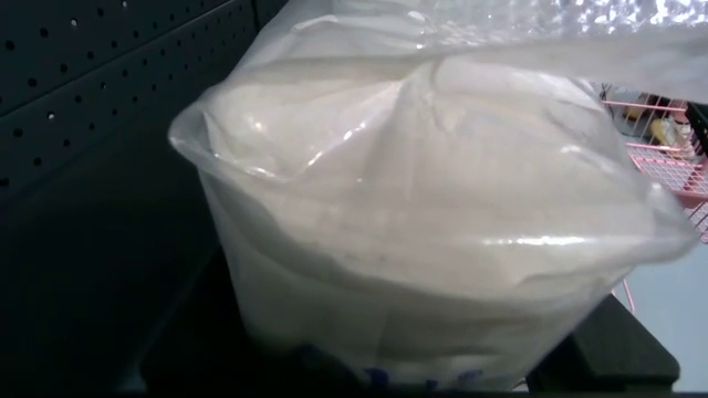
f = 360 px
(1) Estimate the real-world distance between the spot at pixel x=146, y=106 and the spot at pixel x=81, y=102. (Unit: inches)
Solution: Approximately 2.5 in.
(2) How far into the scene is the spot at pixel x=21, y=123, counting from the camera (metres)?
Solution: Approximately 0.265 m.
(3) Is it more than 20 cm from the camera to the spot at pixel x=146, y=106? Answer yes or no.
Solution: Yes.
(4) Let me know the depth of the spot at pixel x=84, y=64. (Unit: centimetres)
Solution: Approximately 30.1 cm.
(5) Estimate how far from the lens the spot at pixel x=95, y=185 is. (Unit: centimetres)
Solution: Approximately 29.4 cm.
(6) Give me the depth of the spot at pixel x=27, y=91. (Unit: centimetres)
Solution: Approximately 26.7 cm.
